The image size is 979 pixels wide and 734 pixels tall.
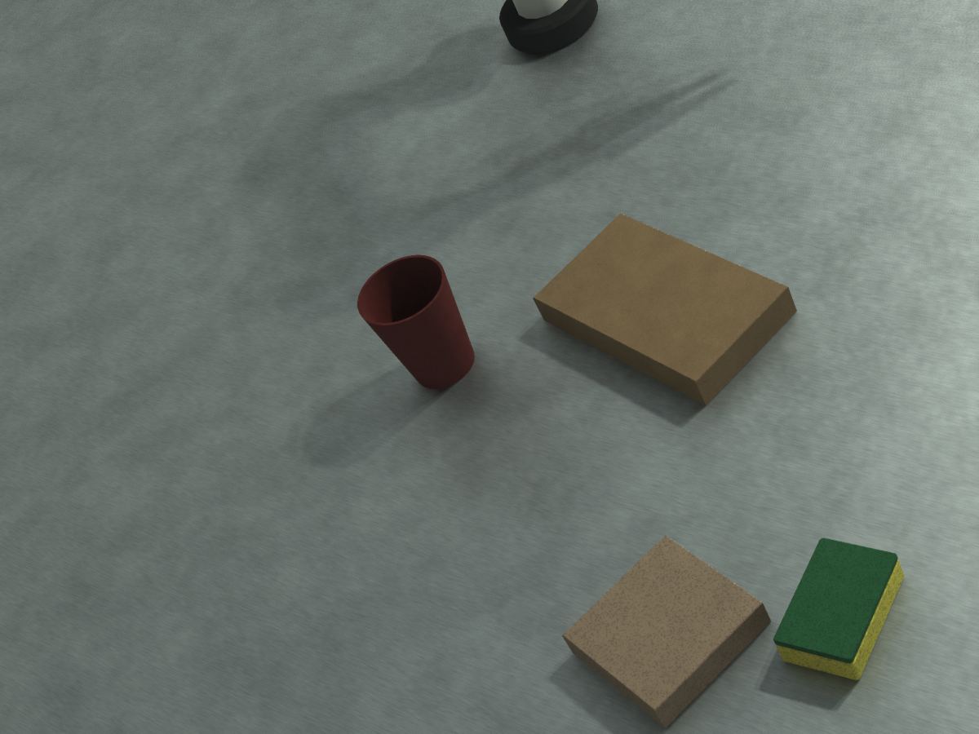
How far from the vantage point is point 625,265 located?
5.469ft

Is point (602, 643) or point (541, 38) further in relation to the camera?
point (541, 38)

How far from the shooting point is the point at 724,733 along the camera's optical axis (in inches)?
52.22

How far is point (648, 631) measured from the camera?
138.1 cm

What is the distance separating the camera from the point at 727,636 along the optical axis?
135.0 centimetres

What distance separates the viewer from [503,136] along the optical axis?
1934mm

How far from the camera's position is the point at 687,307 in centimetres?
159.8

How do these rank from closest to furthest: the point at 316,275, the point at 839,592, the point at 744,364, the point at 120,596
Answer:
1. the point at 839,592
2. the point at 744,364
3. the point at 120,596
4. the point at 316,275

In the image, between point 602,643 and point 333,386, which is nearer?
point 602,643

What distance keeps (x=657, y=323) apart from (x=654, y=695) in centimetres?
39.4

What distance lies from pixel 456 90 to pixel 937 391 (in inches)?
30.75

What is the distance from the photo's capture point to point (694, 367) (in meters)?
1.54

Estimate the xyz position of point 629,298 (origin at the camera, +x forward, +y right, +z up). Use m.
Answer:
(1.634, 0.132, 0.064)

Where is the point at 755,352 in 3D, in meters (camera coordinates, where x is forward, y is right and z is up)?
(1.572, 0.242, 0.013)

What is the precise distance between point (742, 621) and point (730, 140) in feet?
2.01

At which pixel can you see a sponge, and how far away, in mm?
[839,607], 1326 mm

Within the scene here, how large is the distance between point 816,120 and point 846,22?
153 millimetres

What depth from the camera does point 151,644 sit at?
5.302ft
